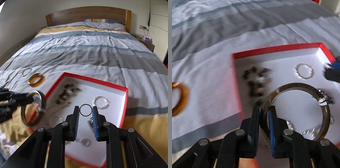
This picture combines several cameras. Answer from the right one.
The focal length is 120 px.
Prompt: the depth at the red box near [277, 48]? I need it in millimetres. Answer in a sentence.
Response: The range from the camera to the red box near [277, 48] is 223 millimetres.

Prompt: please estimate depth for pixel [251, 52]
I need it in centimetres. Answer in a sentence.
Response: Pixel [251, 52] appears at a camera distance of 21.4 centimetres.

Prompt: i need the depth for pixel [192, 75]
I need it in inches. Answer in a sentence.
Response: Seen from the camera, pixel [192, 75] lies at a depth of 8.9 inches.

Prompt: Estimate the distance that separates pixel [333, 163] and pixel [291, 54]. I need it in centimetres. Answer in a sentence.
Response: The Euclidean distance from pixel [333, 163] to pixel [291, 54] measures 23.0 centimetres.

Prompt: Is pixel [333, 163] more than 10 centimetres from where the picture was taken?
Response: no

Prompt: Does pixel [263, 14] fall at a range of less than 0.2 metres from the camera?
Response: no

